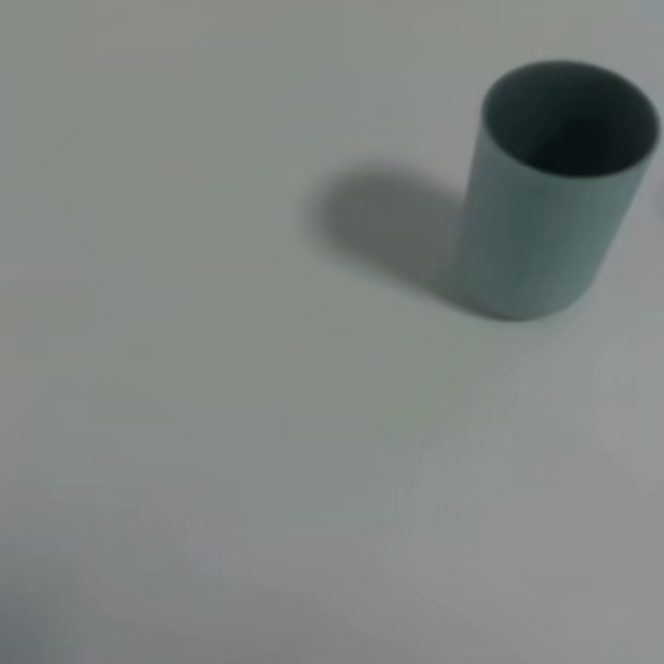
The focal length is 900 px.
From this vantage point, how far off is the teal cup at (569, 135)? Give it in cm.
approximately 38.9 cm
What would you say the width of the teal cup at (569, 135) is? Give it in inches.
approximately 2.5 in
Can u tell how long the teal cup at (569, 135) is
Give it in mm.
approximately 111 mm
